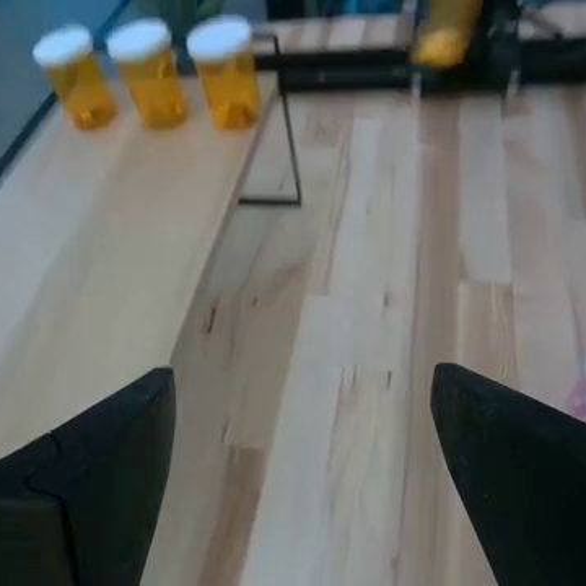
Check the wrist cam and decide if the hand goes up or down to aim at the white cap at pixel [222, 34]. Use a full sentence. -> Head up to aim at the white cap at pixel [222, 34].
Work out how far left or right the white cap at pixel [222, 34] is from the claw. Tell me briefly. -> It's 3.3 cm to the left.
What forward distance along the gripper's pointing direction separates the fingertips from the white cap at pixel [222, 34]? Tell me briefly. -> 30.6 cm ahead.
